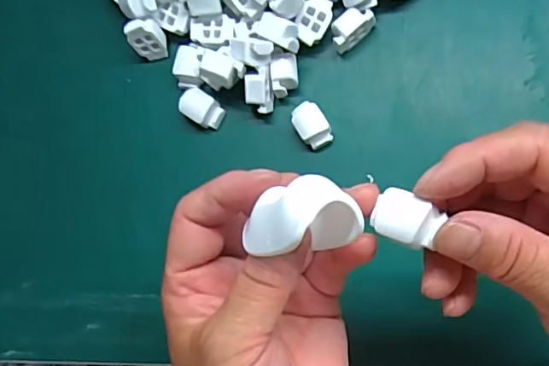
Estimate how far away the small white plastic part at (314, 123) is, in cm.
30.6
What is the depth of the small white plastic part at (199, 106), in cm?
31.7
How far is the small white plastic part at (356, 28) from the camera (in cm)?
30.4
